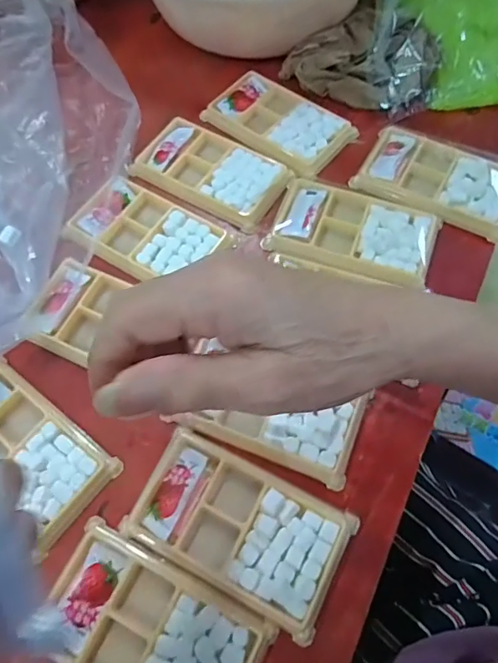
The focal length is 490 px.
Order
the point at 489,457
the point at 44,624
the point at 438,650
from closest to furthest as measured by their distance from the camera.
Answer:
1. the point at 44,624
2. the point at 438,650
3. the point at 489,457

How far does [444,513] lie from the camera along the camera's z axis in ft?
1.580

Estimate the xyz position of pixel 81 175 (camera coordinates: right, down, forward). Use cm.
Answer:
(-15.6, -14.5, 45.5)

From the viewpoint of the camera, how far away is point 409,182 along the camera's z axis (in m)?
0.445

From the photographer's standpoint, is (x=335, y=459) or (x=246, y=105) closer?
(x=335, y=459)

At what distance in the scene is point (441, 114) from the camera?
47.6 cm

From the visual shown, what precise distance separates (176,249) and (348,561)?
27.0cm

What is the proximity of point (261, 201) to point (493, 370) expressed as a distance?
0.278 metres

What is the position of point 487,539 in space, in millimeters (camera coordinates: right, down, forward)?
(228, 199, 467)

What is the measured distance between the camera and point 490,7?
42.2 cm

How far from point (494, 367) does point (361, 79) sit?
14.82 inches

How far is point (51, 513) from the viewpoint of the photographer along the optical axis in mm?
324

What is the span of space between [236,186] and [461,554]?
0.397 metres

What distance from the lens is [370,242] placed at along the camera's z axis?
40.5cm

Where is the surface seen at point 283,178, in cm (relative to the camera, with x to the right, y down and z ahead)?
(3.2, -14.0, 44.7)

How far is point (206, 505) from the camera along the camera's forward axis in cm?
32.4

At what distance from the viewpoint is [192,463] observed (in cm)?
33.3

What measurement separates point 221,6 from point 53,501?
46.9 cm

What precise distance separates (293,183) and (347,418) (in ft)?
0.729

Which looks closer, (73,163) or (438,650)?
(438,650)

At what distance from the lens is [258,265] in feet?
0.585

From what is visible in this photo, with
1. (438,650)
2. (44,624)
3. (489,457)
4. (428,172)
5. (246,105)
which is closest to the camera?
(44,624)

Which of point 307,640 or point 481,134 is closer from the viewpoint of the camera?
point 307,640
